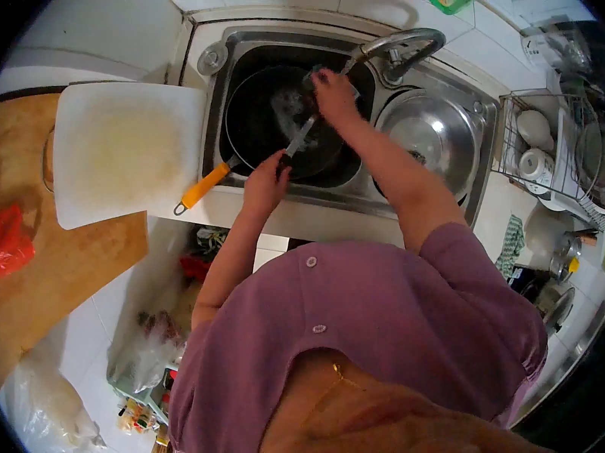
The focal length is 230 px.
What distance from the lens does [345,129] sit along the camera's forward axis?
40.4 cm

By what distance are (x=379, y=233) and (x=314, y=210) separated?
0.151 m

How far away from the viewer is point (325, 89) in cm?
40.7

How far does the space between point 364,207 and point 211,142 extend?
39.3 centimetres

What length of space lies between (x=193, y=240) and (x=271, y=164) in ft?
2.809

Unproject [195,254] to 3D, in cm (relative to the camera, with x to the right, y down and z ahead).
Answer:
(-56.9, 14.2, 113.8)

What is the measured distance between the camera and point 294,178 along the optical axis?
675mm

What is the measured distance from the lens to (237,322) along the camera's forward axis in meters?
0.245

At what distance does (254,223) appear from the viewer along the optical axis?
0.396m

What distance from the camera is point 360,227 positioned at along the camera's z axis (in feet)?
1.609

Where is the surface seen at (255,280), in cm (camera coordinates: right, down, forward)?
(-6.2, 7.0, 29.5)

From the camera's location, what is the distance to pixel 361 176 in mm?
543

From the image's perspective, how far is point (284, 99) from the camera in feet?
2.099

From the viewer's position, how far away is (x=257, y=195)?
1.317 feet

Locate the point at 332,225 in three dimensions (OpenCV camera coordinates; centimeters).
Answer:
(6.4, -0.3, 49.8)
